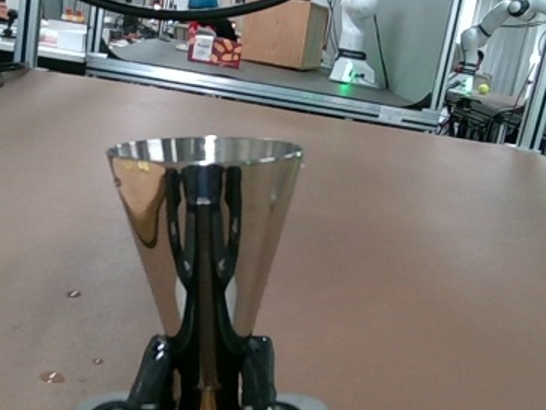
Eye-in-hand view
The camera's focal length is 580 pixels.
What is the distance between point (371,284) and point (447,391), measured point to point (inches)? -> 5.1 inches
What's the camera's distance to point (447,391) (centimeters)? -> 32.8 centimeters
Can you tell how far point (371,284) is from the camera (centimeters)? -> 45.0 centimeters
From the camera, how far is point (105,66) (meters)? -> 1.829 meters
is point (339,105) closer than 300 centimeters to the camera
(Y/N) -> Y
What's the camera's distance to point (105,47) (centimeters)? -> 192.3 centimeters
